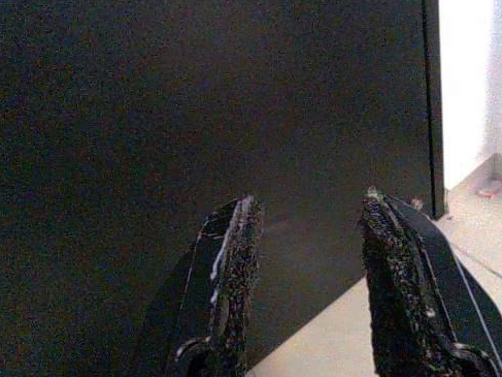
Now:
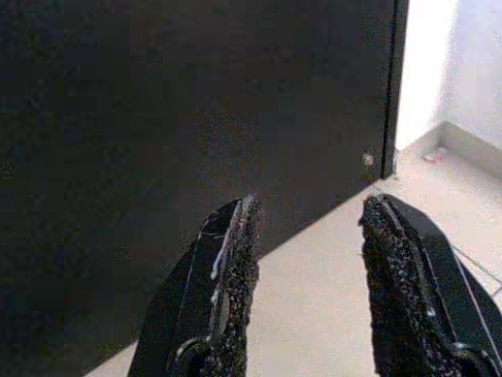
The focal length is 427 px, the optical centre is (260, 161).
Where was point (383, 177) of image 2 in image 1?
[436, 218]
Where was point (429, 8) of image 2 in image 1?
[464, 48]
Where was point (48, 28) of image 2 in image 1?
[98, 136]
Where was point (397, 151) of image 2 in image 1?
[447, 190]
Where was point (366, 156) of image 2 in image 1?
[414, 201]
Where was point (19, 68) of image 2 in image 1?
[75, 175]
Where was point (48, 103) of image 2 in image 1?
[103, 200]
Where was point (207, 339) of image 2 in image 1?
on the gripper
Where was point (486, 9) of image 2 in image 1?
out of view
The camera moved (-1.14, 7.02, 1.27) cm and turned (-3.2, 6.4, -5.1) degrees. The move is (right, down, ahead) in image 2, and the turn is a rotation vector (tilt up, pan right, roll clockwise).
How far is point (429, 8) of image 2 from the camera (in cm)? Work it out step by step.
In image 1: (464, 48)
Lens distortion: small
Corrected for the turn = (464, 48) rotated by (3.2, -6.4, 5.1) degrees = (421, 44)
Disparity in y = 44 - 8 = 36 px
Pixels from centre = 44 - 161 = -117 px
Depth = (focal length * move down - pixels from centre * move ahead) / disparity = (427 * 7.02 - (-117) * 1.27) / 36 = (2997.54 - (-148.59)) / 36 = 3146.13 / 36 = 87.4 cm
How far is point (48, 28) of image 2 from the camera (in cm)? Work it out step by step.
In image 1: (98, 136)
Lens distortion: small
Corrected for the turn = (98, 136) rotated by (3.2, -6.4, 5.1) degrees = (44, 93)
Disparity in y = 93 - 28 = 65 px
Pixels from centre = 93 - 161 = -68 px
Depth = (focal length * move down - pixels from centre * move ahead) / disparity = (427 * 7.02 - (-68) * 1.27) / 65 = (2997.54 - (-86.36)) / 65 = 3083.9 / 65 = 47.4 cm
